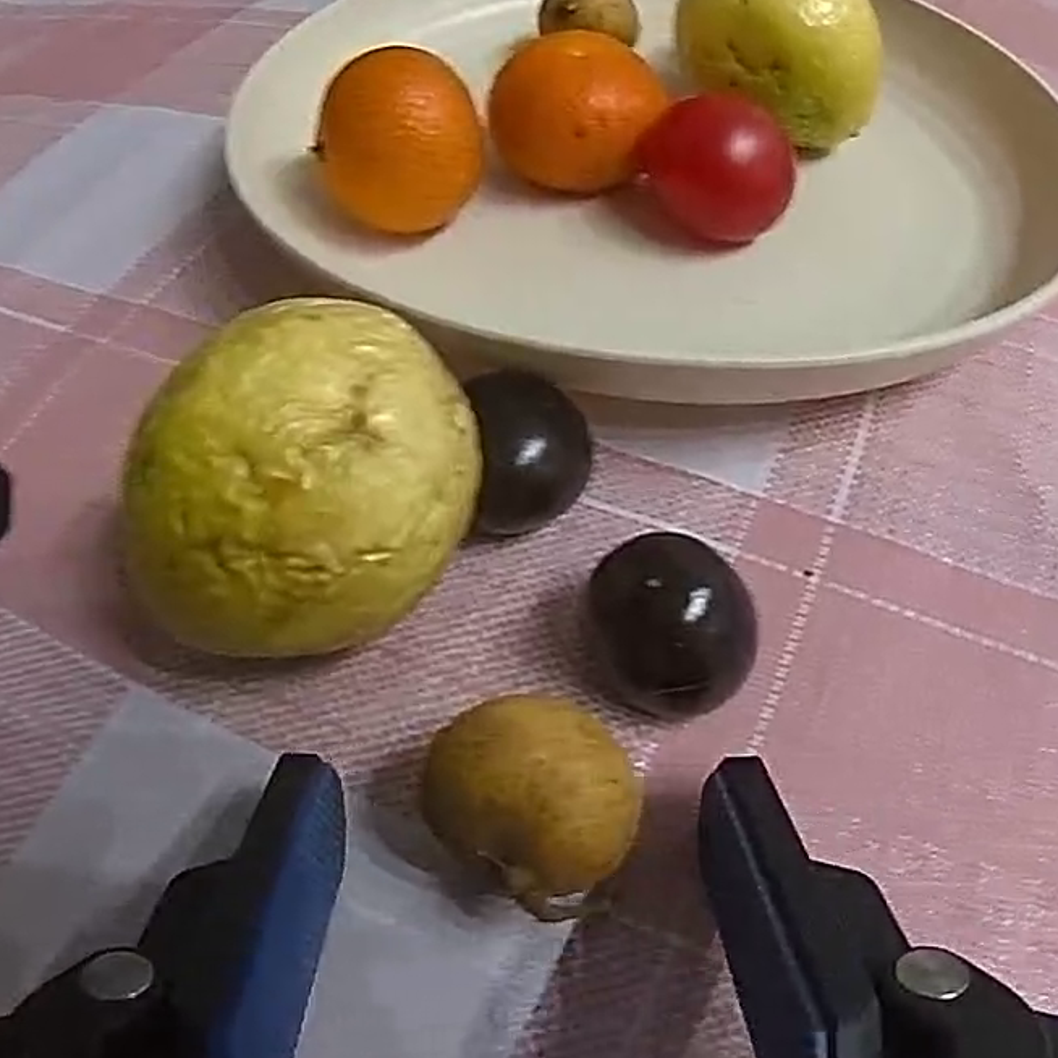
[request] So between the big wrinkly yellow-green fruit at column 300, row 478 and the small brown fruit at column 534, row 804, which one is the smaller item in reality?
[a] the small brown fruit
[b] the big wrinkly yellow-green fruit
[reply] a
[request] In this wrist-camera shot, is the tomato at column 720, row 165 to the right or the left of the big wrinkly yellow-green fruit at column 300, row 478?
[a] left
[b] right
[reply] b
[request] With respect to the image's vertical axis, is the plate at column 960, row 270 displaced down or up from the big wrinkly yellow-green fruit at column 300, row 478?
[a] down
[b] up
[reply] b
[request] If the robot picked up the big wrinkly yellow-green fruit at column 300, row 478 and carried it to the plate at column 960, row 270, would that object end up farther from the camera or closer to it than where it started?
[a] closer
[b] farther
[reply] b
